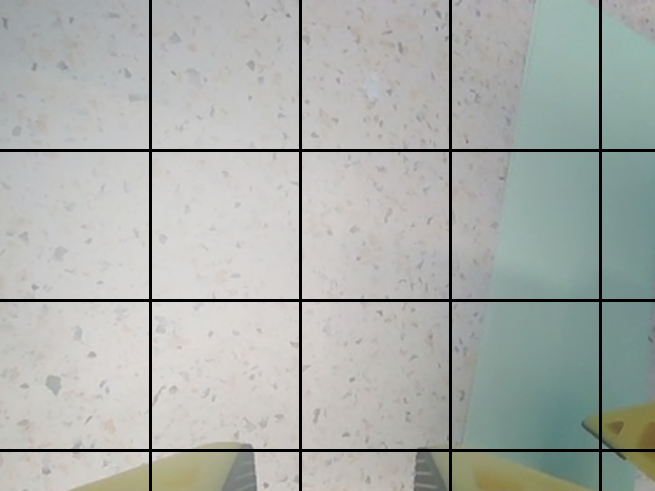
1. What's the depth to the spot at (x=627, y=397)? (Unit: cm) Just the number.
28.7
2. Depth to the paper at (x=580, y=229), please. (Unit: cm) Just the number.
26.5
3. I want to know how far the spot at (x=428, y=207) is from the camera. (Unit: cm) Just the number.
21.7
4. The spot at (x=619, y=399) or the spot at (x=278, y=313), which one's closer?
spot at (x=278, y=313)
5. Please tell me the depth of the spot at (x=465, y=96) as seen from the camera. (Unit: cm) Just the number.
22.6
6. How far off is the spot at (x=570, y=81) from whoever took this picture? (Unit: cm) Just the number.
26.0
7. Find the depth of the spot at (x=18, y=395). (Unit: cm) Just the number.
14.6
